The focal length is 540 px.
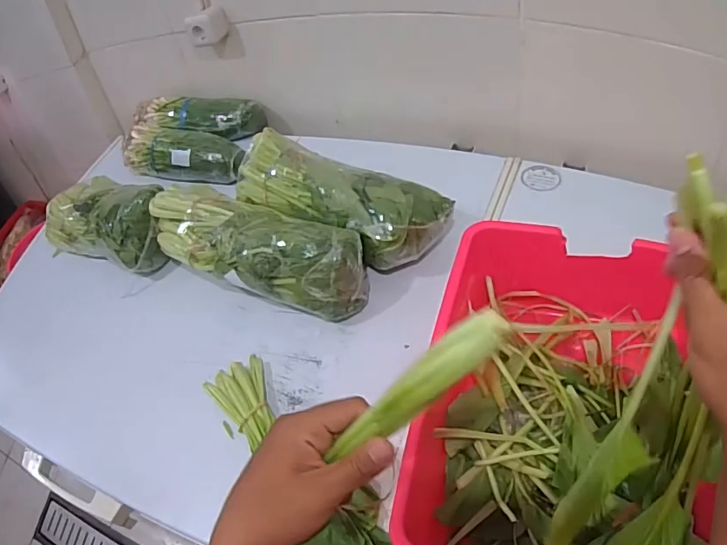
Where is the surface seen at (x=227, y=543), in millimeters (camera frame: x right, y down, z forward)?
(-97, 168, 310)

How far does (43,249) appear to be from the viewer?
1.20 metres

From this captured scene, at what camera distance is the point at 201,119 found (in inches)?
47.74

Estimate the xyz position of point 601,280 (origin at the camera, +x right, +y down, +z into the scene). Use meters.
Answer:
(0.338, 0.006, 0.714)

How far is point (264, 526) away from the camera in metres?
0.31

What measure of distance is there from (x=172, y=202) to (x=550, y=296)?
0.66 meters

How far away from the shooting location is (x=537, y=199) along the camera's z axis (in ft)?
3.18

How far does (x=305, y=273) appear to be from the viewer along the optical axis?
2.566ft

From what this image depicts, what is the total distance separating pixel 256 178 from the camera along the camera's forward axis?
3.148ft

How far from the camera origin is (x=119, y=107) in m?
1.35

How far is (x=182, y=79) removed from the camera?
4.129 ft

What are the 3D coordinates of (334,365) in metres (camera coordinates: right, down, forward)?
(-0.044, 0.135, 0.788)

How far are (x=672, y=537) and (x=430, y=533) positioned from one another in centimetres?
30.4

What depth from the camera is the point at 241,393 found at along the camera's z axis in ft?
2.49
